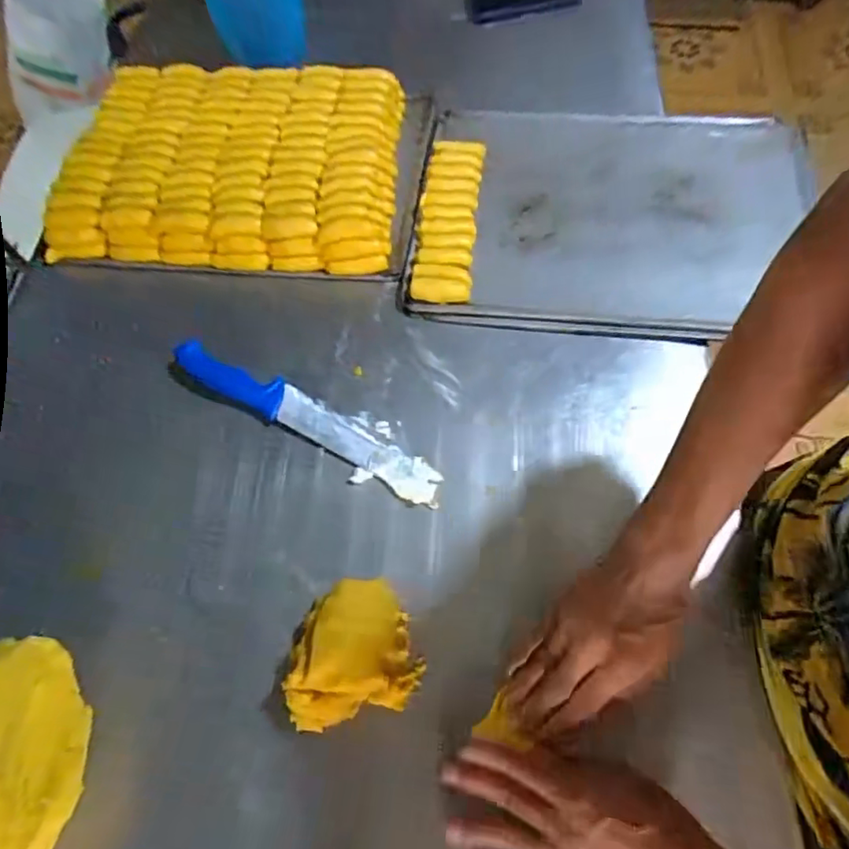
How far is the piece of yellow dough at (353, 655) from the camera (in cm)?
48.3
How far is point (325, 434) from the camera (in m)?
0.586
